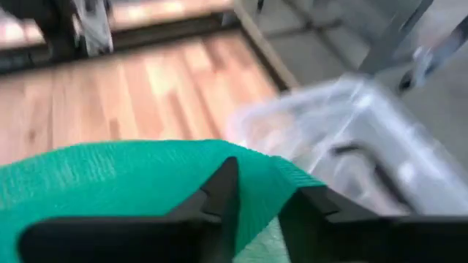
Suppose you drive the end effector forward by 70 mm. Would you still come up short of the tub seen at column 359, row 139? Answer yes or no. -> yes
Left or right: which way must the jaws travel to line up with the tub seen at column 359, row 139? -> right
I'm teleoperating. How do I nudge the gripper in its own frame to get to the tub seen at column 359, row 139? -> right: 133 mm, down: 47 mm, forward: 149 mm
